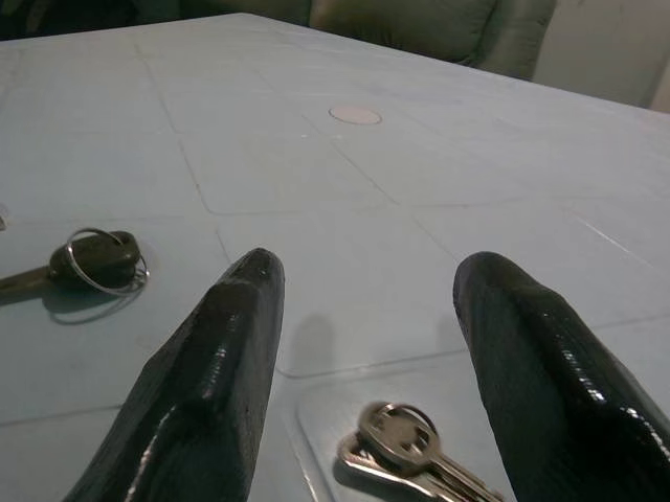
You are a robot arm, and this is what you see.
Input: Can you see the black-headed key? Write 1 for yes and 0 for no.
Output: 1
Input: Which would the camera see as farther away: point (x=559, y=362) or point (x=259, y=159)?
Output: Point (x=259, y=159).
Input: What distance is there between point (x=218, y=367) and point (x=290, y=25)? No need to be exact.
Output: 0.78 m.
